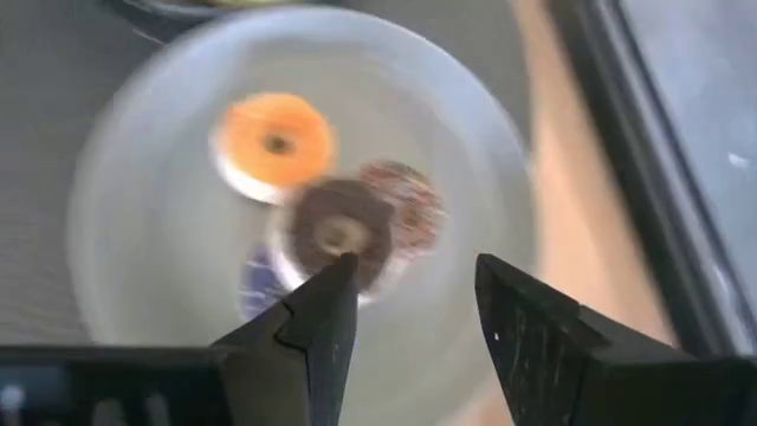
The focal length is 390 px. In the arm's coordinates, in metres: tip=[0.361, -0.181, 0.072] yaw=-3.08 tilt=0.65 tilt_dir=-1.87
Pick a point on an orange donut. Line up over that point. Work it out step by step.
Orange donut: pixel (277, 140)
Where the gripper would land: (380, 284)
Gap right in the image ~ -0.041 m
Gap up in the image ~ 0.059 m
Image right, in the arm's axes = (cos(yaw), sin(yaw)) = (cos(-3.08), sin(-3.08)) = (-0.998, -0.062)
Image up, in the arm's axes = (-sin(yaw), cos(yaw)) = (0.062, -0.998)
Move = gap right * image right + gap up * image up = -0.041 * (-0.998, -0.062) + 0.059 * (0.062, -0.998) = (0.045, -0.056) m
Target = tip + move = (0.361, -0.181) + (0.045, -0.056) = (0.406, -0.237) m
Length of the move = sqrt(0.045**2 + (-0.056)**2) = 0.072 m
Lined up before the move (within 0.02 m)? 0.072 >= 0.02, so no
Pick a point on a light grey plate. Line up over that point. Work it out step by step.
Light grey plate: pixel (167, 230)
Where the gripper would land: (380, 284)
Gap right in the image ~ -0.085 m
Gap up in the image ~ 0.023 m
Image right, in the arm's axes = (cos(yaw), sin(yaw)) = (cos(-3.08), sin(-3.08)) = (-0.998, -0.062)
Image up, in the arm's axes = (-sin(yaw), cos(yaw)) = (0.062, -0.998)
Move = gap right * image right + gap up * image up = -0.085 * (-0.998, -0.062) + 0.023 * (0.062, -0.998) = (0.086, -0.018) m
Target = tip + move = (0.361, -0.181) + (0.086, -0.018) = (0.447, -0.199) m
Length of the move = sqrt(0.086**2 + (-0.018)**2) = 0.088 m
Lined up before the move (within 0.02 m)? 0.088 >= 0.02, so no
